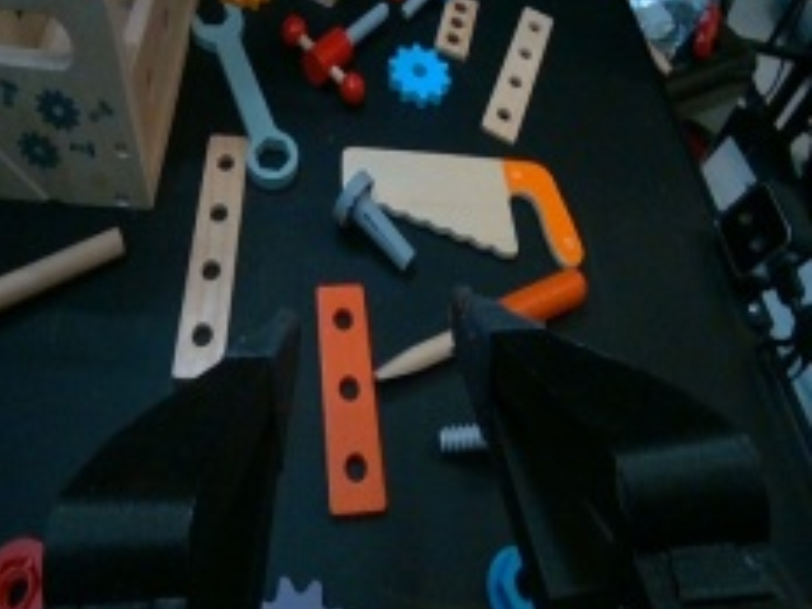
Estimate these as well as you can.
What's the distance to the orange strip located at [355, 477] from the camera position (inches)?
11.9 inches
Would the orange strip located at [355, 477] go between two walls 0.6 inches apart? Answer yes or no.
no
